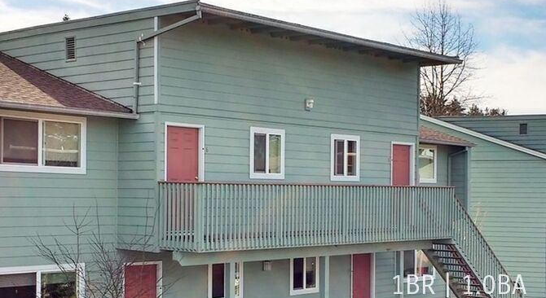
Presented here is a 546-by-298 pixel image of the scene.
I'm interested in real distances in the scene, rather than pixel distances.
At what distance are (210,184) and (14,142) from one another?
346cm

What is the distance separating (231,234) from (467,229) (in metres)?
8.01

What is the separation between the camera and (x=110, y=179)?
16.2 meters

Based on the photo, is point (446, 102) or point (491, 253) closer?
point (491, 253)

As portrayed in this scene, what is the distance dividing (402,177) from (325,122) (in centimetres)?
360

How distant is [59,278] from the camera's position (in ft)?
50.6

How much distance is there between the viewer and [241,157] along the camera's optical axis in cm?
1775

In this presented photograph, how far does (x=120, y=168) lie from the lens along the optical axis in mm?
16324

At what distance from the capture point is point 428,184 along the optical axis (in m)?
24.8

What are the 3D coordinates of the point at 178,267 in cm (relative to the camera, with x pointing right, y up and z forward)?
(-189, -238, 1719)

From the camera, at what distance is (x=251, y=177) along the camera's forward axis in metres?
18.0

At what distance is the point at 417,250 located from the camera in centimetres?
2275

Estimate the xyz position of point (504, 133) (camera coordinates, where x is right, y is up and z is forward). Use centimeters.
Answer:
(857, 56, 3152)

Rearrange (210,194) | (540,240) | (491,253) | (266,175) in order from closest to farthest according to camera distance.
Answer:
(210,194), (266,175), (491,253), (540,240)

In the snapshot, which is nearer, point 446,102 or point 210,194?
point 210,194

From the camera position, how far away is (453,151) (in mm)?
25757

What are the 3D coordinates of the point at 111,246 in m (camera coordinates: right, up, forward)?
(-3.05, -1.84, 16.17)

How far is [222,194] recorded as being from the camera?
15483 mm

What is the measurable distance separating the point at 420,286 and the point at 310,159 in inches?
268

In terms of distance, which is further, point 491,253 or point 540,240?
point 540,240

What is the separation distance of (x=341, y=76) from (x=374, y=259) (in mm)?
5180

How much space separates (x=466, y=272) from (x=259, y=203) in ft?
24.7

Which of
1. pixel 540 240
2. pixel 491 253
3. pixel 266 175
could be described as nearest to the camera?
pixel 266 175
